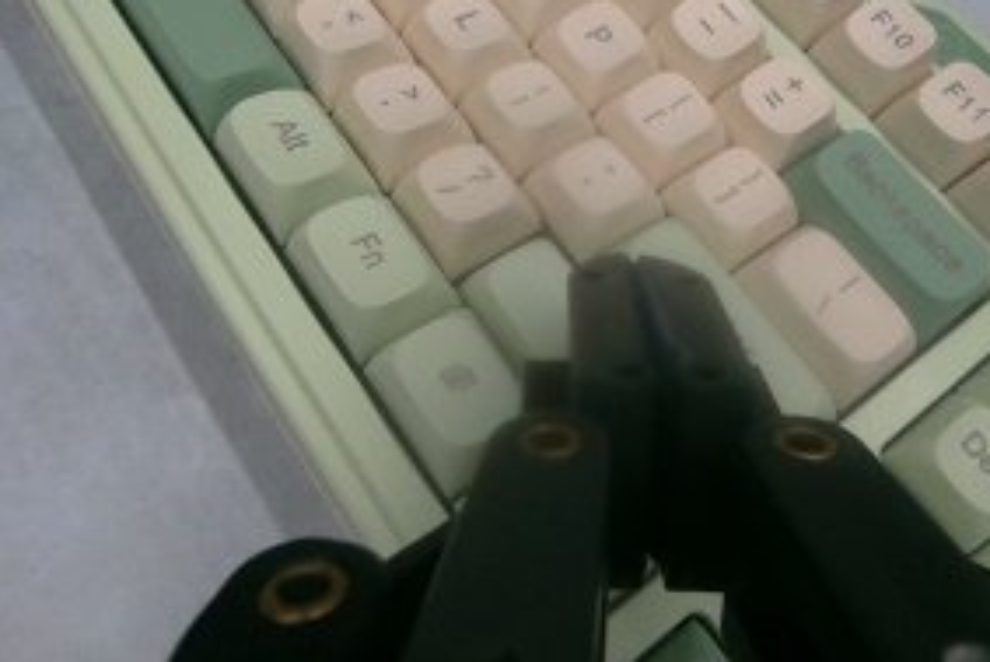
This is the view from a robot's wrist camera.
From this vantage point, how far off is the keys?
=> 4.7 inches.
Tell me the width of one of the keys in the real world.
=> 0.7 inches.
